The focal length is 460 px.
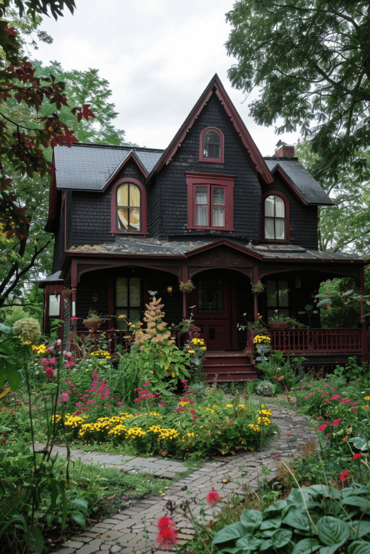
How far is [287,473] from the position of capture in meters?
4.55

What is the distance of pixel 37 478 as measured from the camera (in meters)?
3.35

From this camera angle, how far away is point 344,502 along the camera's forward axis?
3027 mm

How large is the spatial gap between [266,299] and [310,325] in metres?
1.87

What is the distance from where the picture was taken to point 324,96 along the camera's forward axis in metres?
17.3

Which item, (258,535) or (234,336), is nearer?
(258,535)

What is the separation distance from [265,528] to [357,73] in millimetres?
15341

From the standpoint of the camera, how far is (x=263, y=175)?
51.4 ft

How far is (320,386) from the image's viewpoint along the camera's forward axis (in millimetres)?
9062

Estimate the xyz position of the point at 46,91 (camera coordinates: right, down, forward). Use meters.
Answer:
(-1.02, -1.36, 3.39)

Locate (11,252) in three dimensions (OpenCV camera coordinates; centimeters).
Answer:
(-695, -99, 1853)

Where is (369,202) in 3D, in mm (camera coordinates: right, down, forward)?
(9657, -3934, 24297)

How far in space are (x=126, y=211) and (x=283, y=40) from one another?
7.31 metres

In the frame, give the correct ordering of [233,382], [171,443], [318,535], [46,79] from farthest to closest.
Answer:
[233,382], [171,443], [46,79], [318,535]

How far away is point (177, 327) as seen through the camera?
12555 mm

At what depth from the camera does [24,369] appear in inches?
179

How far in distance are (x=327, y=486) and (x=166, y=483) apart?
2.32 m

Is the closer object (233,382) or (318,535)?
(318,535)

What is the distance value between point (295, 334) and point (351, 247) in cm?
1940

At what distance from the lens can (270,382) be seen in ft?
38.0

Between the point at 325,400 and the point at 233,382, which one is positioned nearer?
the point at 325,400

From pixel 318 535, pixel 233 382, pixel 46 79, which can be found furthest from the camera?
pixel 233 382

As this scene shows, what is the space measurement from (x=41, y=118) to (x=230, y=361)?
10163 mm
